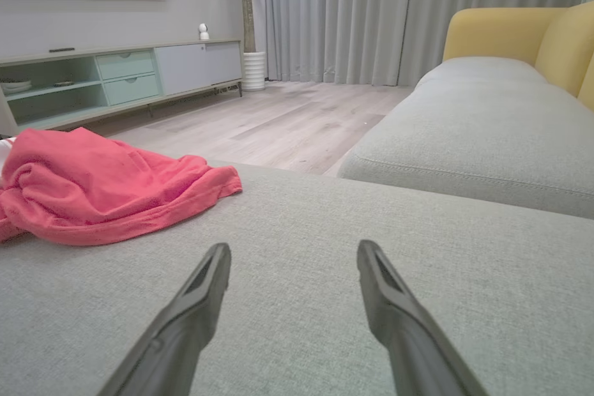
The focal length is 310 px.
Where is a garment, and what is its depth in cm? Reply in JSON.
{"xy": [92, 192], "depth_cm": 30.9}
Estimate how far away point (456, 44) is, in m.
2.374
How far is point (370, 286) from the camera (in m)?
0.091
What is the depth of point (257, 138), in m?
1.892
